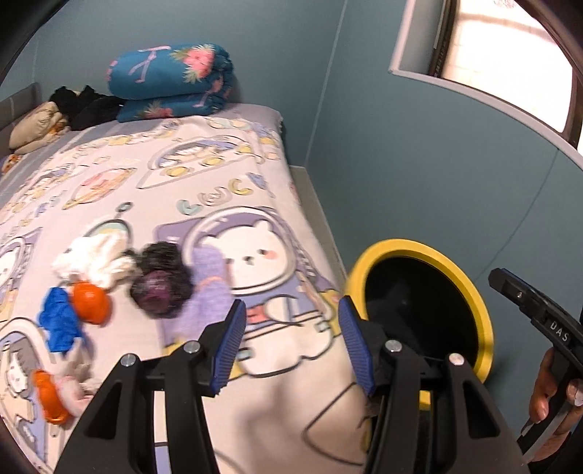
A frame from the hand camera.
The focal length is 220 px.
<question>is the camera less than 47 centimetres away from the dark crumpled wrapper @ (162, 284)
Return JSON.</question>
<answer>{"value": true}</answer>
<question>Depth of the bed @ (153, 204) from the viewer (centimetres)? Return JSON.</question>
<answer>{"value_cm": 34.3}</answer>
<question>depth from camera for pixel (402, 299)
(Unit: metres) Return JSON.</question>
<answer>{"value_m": 0.384}</answer>
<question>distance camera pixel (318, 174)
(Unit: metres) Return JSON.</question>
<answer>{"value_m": 1.418}</answer>
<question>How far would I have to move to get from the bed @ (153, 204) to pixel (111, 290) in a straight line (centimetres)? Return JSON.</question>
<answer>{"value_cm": 18.4}</answer>
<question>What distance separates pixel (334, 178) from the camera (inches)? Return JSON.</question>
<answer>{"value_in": 46.1}</answer>
